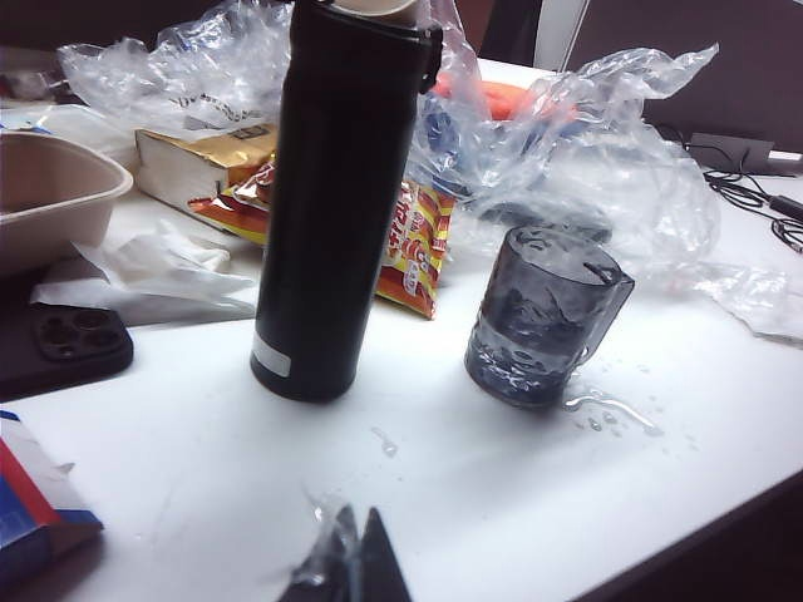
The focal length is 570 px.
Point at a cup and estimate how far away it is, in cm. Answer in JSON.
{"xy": [556, 294], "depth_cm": 33.1}
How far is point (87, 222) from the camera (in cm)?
35.7
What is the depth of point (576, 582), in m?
0.27
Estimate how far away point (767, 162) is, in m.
1.41
